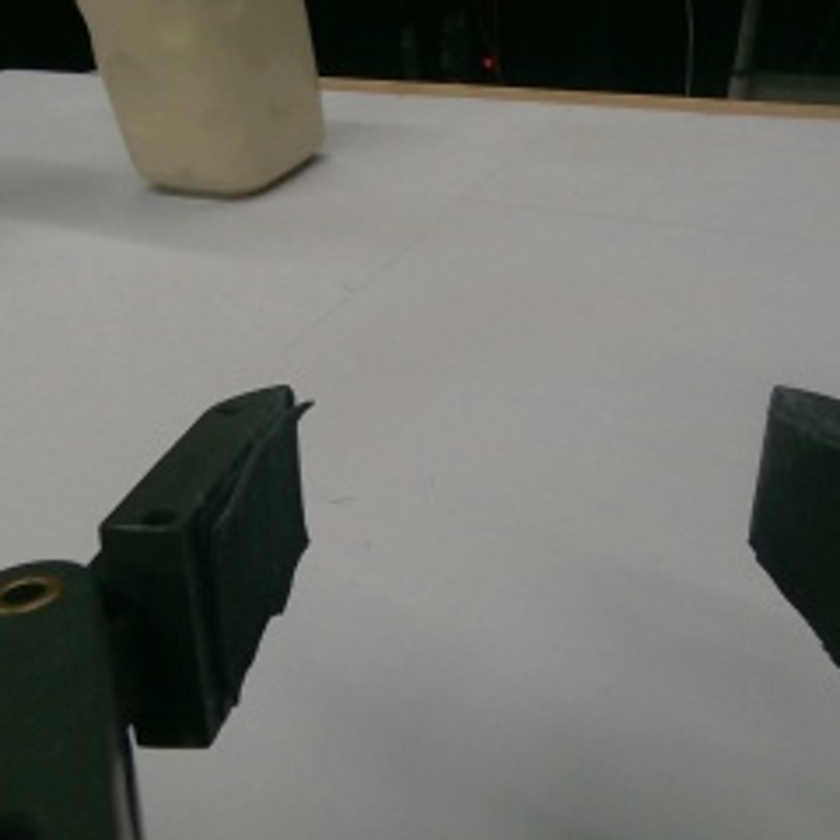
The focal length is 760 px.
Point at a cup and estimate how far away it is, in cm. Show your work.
Location: (204, 89)
Endpoints: (110, 98), (320, 98)
Size in the image = 320 - 110 = 210 px
Real size ≈ 9.7 cm
Distance = focal length * real size / size in the image = 760 * 9.7 / 210 = 35.1 cm
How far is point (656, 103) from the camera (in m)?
0.492
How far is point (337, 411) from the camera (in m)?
0.226
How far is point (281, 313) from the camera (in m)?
0.274
